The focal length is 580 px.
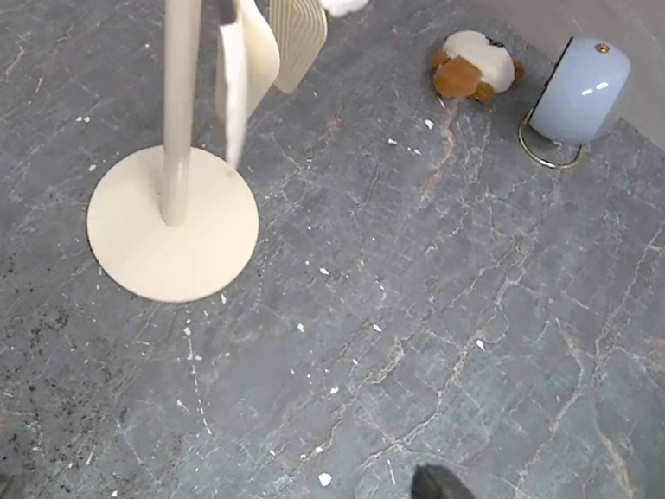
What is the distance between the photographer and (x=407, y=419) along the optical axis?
439mm

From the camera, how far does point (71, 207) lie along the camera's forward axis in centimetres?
44.4

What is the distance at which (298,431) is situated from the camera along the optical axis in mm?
414

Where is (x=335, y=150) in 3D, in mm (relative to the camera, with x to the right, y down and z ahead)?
(-1, -87, 541)

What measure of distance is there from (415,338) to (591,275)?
172 millimetres

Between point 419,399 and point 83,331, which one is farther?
point 419,399

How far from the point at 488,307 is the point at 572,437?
98 millimetres

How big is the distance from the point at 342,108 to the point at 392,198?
10.3 cm

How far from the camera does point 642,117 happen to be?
0.702 metres

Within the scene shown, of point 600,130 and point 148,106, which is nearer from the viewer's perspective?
point 148,106

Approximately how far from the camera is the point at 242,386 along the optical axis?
1.368ft

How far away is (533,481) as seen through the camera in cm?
44.4

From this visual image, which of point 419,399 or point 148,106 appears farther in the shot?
point 148,106

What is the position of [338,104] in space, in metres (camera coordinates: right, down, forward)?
(0.002, -0.135, 0.571)

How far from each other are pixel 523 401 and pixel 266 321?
192 mm

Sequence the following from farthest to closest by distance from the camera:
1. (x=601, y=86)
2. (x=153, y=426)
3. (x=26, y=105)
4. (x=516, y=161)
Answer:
(x=516, y=161) → (x=601, y=86) → (x=26, y=105) → (x=153, y=426)

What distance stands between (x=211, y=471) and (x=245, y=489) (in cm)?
2.4

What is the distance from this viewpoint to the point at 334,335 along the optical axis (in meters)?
0.454

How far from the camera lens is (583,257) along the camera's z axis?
1.805 feet

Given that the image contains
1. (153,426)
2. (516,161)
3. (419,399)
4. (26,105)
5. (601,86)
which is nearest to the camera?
(153,426)

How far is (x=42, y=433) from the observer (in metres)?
0.365

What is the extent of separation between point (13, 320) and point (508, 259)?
399 mm

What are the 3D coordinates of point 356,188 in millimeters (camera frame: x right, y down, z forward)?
(17, -53, 526)
